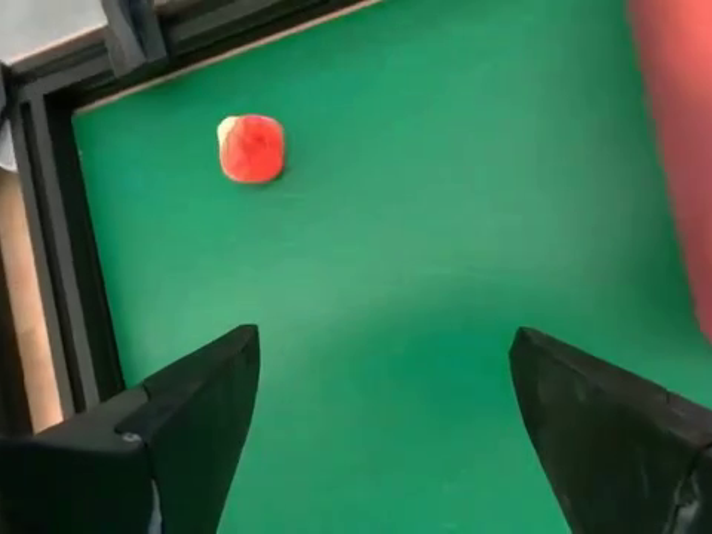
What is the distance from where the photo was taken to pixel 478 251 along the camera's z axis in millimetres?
194

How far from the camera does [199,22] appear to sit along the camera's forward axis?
0.677 feet

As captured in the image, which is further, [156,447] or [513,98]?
[513,98]

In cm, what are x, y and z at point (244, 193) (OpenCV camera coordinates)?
(-5.0, -3.3, 21.2)

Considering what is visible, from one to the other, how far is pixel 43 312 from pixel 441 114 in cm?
19.4

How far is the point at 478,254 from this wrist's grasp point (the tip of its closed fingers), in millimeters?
98

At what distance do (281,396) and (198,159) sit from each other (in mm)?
113

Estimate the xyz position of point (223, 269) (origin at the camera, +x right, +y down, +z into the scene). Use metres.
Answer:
(-0.059, 0.001, 0.212)

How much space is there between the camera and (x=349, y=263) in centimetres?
20.3

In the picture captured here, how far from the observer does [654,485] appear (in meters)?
0.064

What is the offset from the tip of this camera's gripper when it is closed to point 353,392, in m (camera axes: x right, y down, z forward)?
(-0.007, 0.032, 0.090)

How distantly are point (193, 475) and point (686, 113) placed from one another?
0.588 feet

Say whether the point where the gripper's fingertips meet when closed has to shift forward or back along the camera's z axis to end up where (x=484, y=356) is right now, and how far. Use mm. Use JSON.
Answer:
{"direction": "forward", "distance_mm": 82}

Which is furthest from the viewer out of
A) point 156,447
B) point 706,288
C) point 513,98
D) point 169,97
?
point 169,97

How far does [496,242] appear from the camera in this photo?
193 mm

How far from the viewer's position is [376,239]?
0.201 m

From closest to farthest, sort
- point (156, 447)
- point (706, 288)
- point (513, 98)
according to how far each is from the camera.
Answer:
1. point (156, 447)
2. point (706, 288)
3. point (513, 98)

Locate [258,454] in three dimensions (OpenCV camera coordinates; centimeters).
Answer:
(-4.2, 8.2, 20.6)

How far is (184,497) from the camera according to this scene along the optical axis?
0.072m

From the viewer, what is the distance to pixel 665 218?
18.3cm

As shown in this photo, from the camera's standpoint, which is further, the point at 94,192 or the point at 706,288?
the point at 94,192

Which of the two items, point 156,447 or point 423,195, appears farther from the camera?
point 423,195

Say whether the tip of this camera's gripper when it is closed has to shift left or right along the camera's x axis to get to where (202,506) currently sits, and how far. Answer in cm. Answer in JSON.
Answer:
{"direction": "left", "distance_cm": 3.2}

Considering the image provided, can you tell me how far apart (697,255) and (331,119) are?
14.7cm

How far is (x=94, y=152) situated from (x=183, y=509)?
207mm

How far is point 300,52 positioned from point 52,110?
12.1cm

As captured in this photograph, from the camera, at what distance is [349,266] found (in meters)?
0.203
